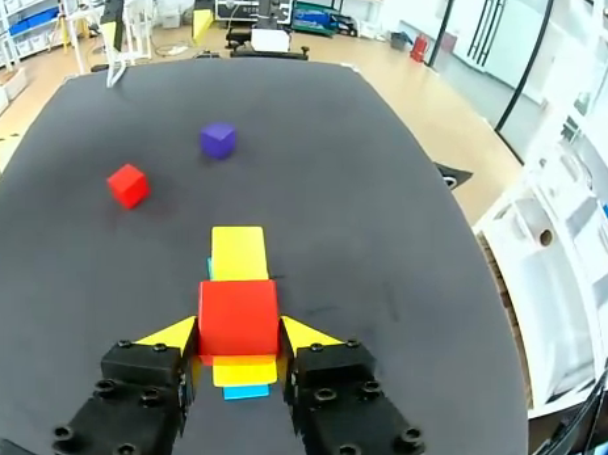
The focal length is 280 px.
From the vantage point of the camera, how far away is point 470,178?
182.7 centimetres

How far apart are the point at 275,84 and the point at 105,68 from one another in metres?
2.574

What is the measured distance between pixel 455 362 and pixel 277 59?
2.014 ft

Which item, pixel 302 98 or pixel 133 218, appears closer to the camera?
pixel 133 218

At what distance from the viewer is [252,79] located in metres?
0.449

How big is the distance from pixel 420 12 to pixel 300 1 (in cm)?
200.5

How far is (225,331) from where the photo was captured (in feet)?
0.311

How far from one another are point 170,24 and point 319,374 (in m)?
4.149

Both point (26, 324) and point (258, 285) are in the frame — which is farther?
point (26, 324)

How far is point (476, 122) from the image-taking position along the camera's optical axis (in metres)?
2.541

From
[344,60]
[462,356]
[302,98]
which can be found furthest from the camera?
[344,60]

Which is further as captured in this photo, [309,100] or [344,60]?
[344,60]

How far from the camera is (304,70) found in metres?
0.509

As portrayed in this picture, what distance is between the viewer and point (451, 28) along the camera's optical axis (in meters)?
2.869

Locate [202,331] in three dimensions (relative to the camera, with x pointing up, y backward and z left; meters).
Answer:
(-0.039, -0.093, 0.036)

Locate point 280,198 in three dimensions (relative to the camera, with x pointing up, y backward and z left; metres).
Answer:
(0.031, -0.295, 0.025)

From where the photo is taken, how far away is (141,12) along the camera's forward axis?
5.752 feet

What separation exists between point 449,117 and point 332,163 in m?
2.705

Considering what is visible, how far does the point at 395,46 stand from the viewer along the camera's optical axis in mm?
3511

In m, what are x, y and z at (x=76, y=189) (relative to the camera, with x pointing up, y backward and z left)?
(0.045, -0.244, 0.263)

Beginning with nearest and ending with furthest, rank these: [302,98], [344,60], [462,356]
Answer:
1. [462,356]
2. [302,98]
3. [344,60]

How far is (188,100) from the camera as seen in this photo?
377 millimetres

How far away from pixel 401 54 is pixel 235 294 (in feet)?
14.576
